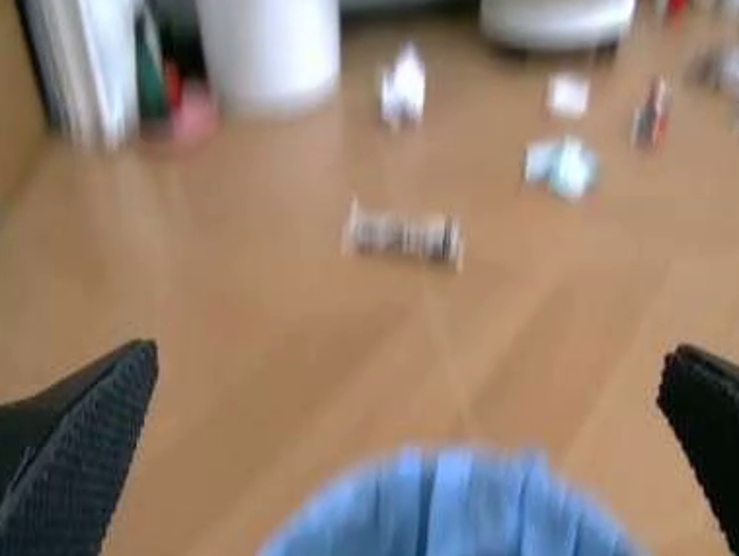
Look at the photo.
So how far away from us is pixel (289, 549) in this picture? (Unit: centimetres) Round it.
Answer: 35 centimetres
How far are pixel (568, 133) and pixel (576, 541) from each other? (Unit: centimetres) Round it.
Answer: 108 centimetres
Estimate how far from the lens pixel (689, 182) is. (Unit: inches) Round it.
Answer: 45 inches
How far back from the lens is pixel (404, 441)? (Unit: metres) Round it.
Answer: 0.75 metres
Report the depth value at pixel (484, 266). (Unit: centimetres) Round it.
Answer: 100 centimetres
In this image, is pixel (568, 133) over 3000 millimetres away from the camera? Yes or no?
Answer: No
